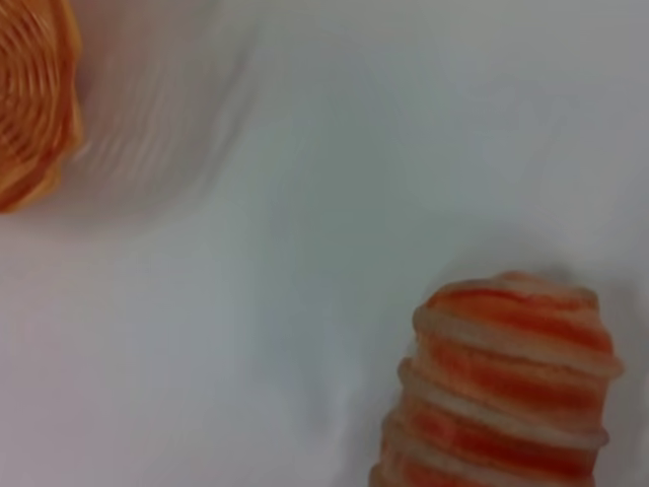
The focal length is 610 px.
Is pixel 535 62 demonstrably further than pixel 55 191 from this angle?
No

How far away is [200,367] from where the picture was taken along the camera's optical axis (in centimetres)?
22.7

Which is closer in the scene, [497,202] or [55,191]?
[497,202]

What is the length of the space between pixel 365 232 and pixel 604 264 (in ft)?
0.26

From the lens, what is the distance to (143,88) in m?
0.23

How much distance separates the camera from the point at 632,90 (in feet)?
0.67

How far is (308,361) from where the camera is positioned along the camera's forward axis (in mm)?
219

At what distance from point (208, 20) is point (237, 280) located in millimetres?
98

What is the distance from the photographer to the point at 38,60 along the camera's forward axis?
0.22m

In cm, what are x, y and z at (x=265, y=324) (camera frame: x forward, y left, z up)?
(22.3, 2.4, -2.9)

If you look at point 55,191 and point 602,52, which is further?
point 55,191

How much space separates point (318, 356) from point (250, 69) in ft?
0.35

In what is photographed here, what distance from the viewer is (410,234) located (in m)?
0.21

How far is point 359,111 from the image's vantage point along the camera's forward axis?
0.22 meters

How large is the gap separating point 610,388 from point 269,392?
0.12 m

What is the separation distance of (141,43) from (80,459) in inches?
6.27

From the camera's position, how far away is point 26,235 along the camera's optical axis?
0.794 ft

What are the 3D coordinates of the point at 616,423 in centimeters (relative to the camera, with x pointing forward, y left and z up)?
(20.0, -9.2, -5.8)

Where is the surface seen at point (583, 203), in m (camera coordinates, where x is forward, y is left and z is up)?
(0.204, -0.083, 0.014)

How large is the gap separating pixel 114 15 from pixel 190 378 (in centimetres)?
14.1

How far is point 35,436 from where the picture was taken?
23.8 centimetres
